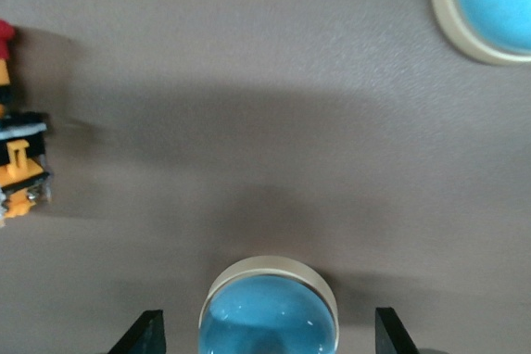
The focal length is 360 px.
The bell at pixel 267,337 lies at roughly 13.7 centimetres from the camera.
